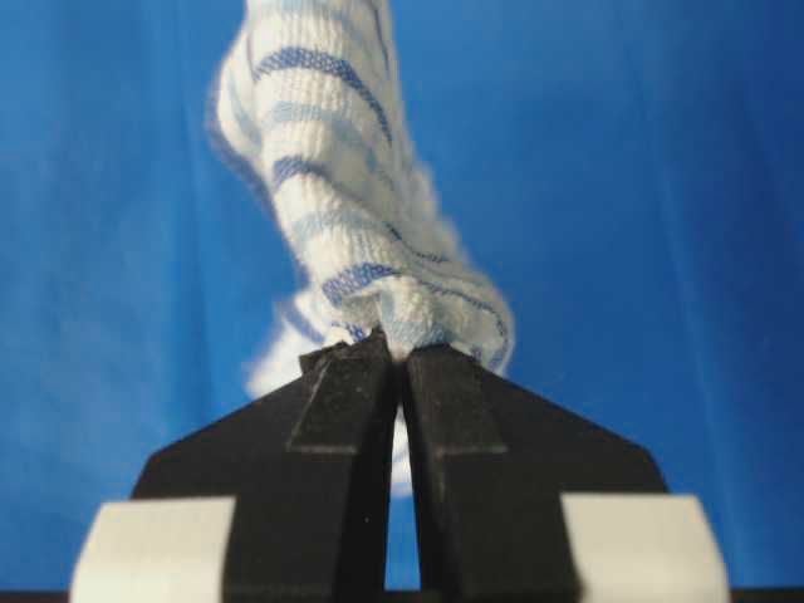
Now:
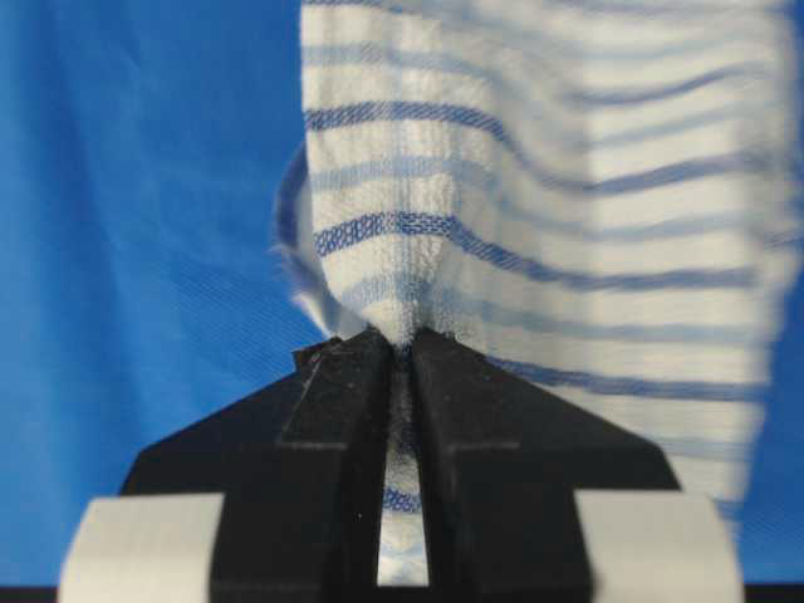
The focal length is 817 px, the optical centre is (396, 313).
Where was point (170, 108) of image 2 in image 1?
[259, 282]
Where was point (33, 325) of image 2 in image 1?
[170, 390]
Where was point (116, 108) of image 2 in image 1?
[231, 280]
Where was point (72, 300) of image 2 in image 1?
[194, 378]
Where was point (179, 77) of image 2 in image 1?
[266, 267]
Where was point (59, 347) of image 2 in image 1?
[183, 403]
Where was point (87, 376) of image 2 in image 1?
[196, 420]
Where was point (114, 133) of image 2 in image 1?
[228, 293]
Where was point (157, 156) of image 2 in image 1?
[250, 306]
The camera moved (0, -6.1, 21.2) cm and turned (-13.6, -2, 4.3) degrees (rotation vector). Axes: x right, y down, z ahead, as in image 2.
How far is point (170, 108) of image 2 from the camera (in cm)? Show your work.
Match in image 1: (259, 282)
Lens distortion: small
Without the rotation = (259, 282) rotated by (13.6, 2, -4.3) degrees = (274, 93)
Shift in x = 274 - 170 = 104 px
Pixels from centre = 274 - 396 = -122 px
Depth = (focal length * move right - pixels from centre * move ahead) / shift = (817 * 0 - (-122) * 21.2) / 104 = (0 - (-2586.4)) / 104 = 2586.4 / 104 = 24.9 cm
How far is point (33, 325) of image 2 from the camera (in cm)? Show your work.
Match in image 1: (170, 390)
Lens distortion: small
Without the rotation = (170, 390) rotated by (13.6, 2, -4.3) degrees = (199, 211)
Shift in x = 199 - 33 = 166 px
Pixels from centre = 199 - 396 = -197 px
Depth = (focal length * move right - pixels from centre * move ahead) / shift = (817 * 0 - (-197) * 21.2) / 166 = (0 - (-4176.4)) / 166 = 4176.4 / 166 = 25.2 cm
